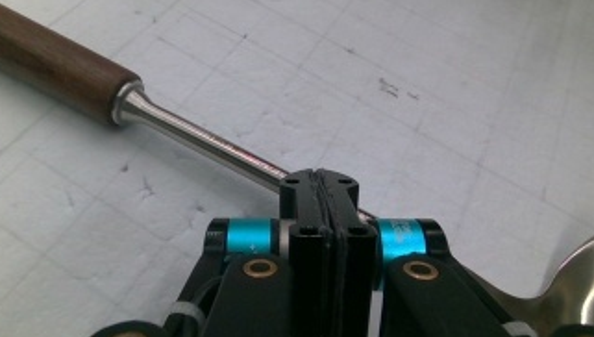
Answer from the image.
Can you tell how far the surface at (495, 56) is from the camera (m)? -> 0.173 m
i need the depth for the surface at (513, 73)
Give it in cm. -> 17.0 cm
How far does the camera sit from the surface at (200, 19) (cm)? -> 15.1 cm
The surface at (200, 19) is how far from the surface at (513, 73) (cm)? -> 12.7 cm
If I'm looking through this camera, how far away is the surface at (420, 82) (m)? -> 0.157 m
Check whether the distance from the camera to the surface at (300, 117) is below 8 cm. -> no
